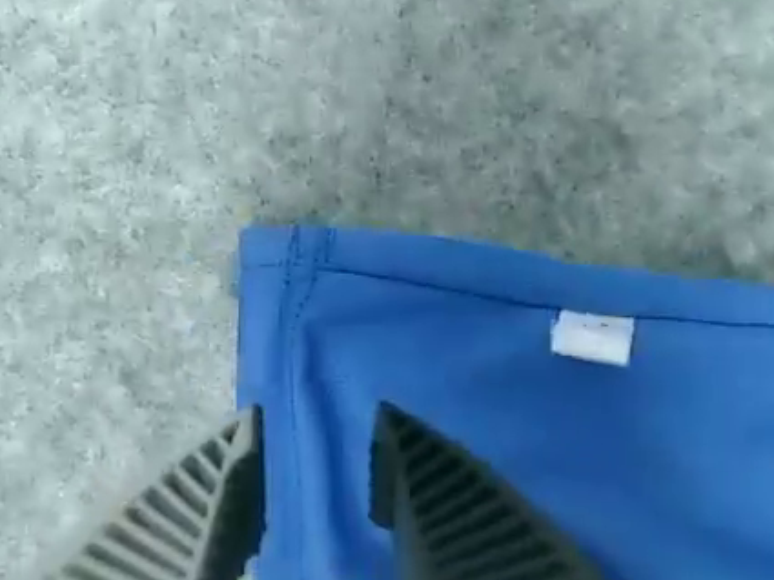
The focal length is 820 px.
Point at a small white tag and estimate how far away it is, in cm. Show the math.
Position in the image: (592, 338)
Edge pixels: (550, 332), (631, 343)
Span in the image = √((631 − 550)² + (343 − 332)²) = 82 px
True span ≈ 1.5 cm
Distance from the camera = focal length × true span / span in the image = 820 × 1.5 / 82 = 15.0 cm
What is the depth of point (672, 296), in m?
0.153
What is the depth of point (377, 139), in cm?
17.3
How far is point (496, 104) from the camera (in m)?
0.171
